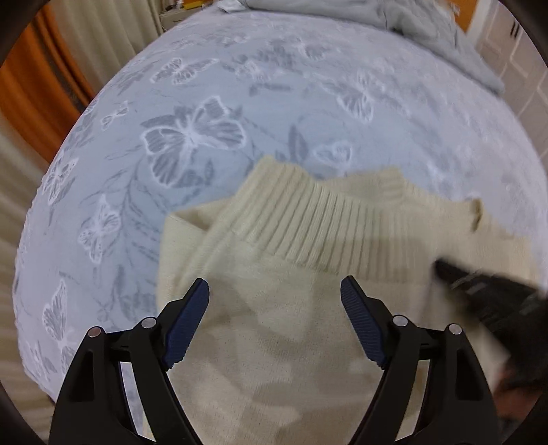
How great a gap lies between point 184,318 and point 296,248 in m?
0.085

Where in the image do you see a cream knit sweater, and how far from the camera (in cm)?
[308, 239], 14.4 cm

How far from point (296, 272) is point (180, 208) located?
0.118 metres

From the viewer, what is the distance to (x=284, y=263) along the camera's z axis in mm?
137

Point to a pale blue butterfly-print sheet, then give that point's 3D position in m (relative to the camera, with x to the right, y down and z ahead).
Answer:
(205,113), at (-0.085, -0.136, 0.229)

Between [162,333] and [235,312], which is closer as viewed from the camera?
[162,333]

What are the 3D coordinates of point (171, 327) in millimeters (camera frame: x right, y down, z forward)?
(-40, 42, 69)

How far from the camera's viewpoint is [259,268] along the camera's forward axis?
13.3cm

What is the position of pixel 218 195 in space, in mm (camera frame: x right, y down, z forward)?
(-50, -25, 185)

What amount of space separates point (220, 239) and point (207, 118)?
17.3cm

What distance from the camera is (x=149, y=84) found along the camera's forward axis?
0.271 metres

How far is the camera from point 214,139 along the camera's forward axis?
21.1 centimetres

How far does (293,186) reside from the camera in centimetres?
14.8

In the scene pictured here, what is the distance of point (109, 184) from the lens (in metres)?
0.190

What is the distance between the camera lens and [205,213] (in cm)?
16.2

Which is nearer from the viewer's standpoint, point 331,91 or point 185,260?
point 185,260

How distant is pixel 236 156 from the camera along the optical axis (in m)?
0.201

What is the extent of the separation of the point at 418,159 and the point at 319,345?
0.238 meters

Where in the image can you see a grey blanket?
[393,13]

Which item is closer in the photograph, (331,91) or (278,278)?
(278,278)
